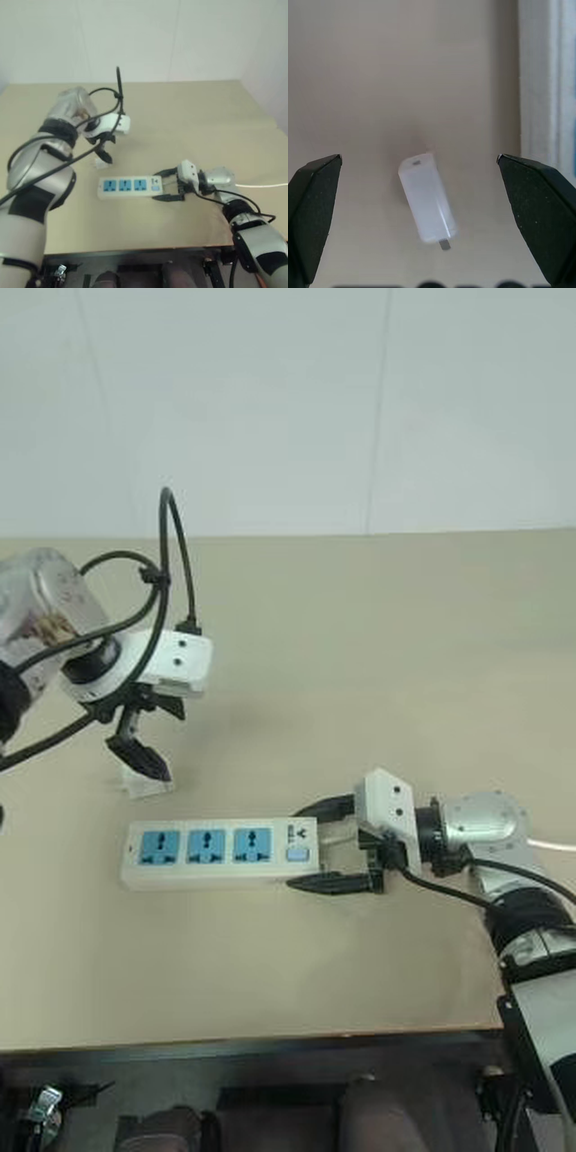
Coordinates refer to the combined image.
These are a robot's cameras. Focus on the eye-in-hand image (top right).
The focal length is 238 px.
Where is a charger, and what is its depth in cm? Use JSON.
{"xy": [427, 197], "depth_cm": 13.4}
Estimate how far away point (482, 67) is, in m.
0.149
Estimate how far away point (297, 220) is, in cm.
6.3
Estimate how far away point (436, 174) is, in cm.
13.4
